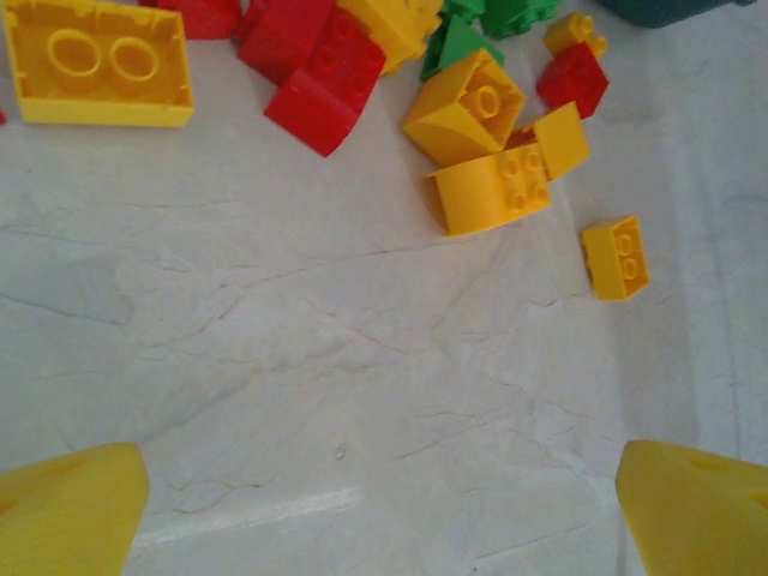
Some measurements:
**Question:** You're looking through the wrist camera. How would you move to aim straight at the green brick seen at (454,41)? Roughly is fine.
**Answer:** right by 0.04 m and up by 0.08 m

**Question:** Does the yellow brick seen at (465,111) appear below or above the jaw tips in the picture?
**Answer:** above

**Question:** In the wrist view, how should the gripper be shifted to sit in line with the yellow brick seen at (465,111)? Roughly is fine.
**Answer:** right by 0.04 m and up by 0.05 m

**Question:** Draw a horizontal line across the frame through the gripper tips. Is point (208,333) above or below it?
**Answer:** above

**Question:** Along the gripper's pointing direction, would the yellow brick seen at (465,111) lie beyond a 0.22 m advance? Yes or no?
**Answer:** no

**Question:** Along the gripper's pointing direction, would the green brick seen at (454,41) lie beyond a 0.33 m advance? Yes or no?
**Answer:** no

